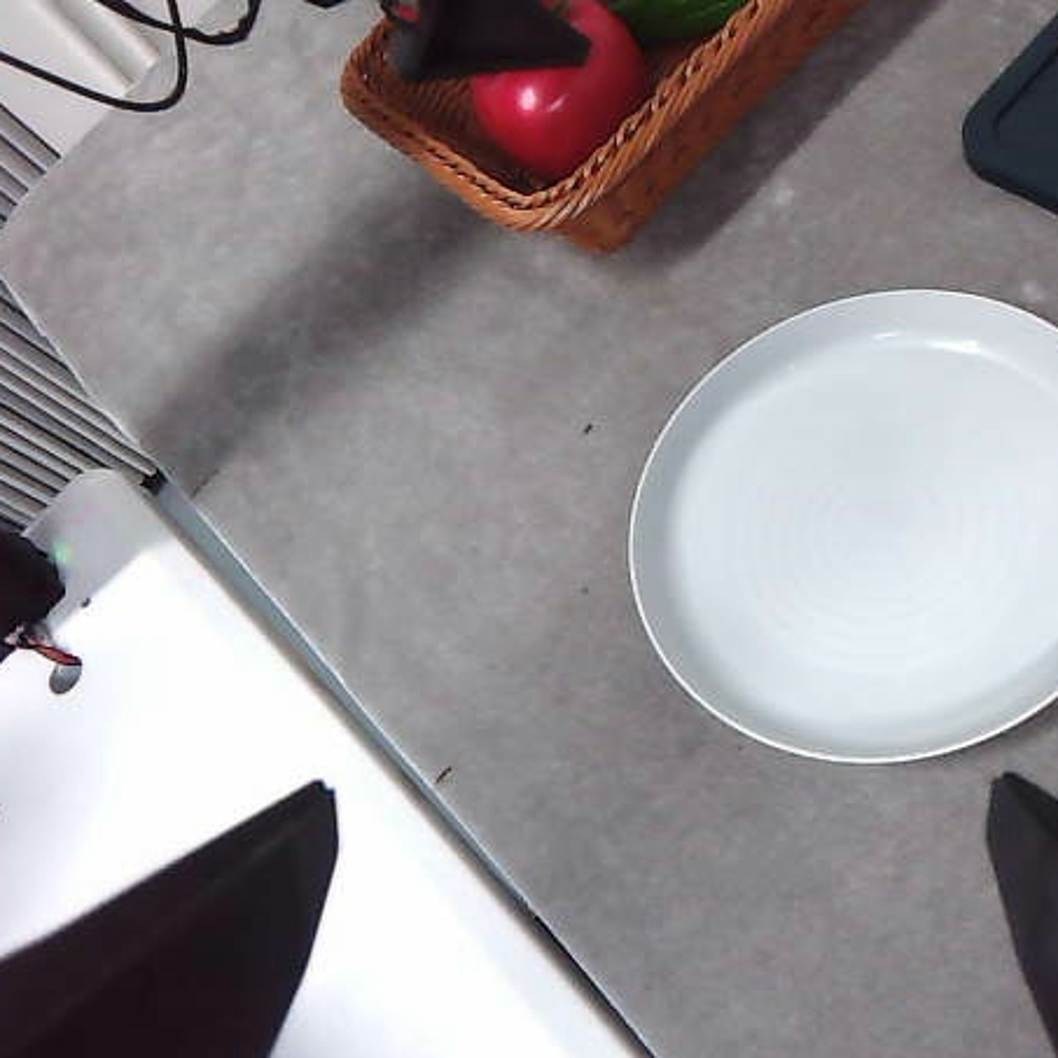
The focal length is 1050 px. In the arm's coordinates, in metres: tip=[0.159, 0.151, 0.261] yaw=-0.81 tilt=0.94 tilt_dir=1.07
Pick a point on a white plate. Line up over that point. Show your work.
White plate: pixel (895, 521)
Where the gripper would land: (965, 1015)
Offset right in the picture ≈ -0.002 m
Offset up in the picture ≈ 0.166 m
Picture right, in the arm's axes = (cos(yaw), sin(yaw)) = (cos(-0.81), sin(-0.81)) = (0.689, -0.724)
Picture up, in the arm's axes = (-sin(yaw), cos(yaw)) = (0.724, 0.689)
Move = offset right * picture right + offset up * picture up = -0.002 * (0.689, -0.724) + 0.166 * (0.724, 0.689) = (0.119, 0.116) m
New position = tip + move = (0.159, 0.151) + (0.119, 0.116) = (0.278, 0.267) m
Length of the move = sqrt(0.119^2 + 0.116^2) = 0.166 m
Already lined up (within 0.02 m)? 0.166 >= 0.02, so no
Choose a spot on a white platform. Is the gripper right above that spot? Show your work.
White platform: pixel (96, 783)
Where the gripper would land: (965, 1015)
Offset right in the picture ≈ -0.373 m
Offset up in the picture ≈ 0.106 m
Picture right, in the arm's axes = (cos(yaw), sin(yaw)) = (cos(-0.81), sin(-0.81)) = (0.689, -0.724)
Picture up, in the arm's axes = (-sin(yaw), cos(yaw)) = (0.724, 0.689)
Move = offset right * picture right + offset up * picture up = -0.373 * (0.689, -0.724) + 0.106 * (0.724, 0.689) = (-0.180, 0.343) m
New position = tip + move = (0.159, 0.151) + (-0.180, 0.343) = (-0.021, 0.494) m
Length of the move = sqrt((-0.180)^2 + 0.343^2) = 0.387 m
Lined up (within 0.02 m)? 0.387 >= 0.02, so no
